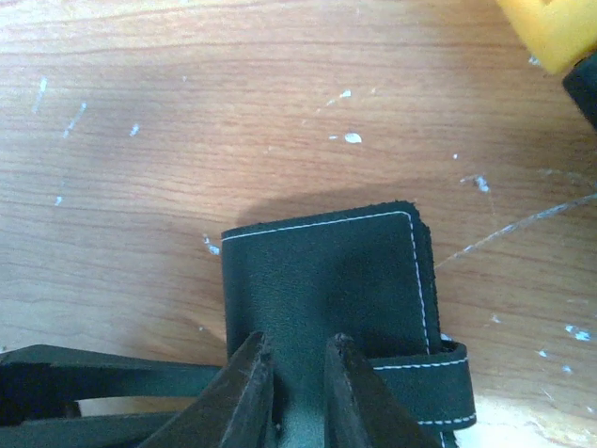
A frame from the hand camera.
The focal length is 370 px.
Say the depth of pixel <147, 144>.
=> 170 millimetres.
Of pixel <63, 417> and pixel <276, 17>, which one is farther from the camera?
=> Pixel <276, 17>.
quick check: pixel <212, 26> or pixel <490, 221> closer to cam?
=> Pixel <490, 221>.
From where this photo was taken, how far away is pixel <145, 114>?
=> 172 millimetres.
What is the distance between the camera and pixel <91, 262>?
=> 174 millimetres.
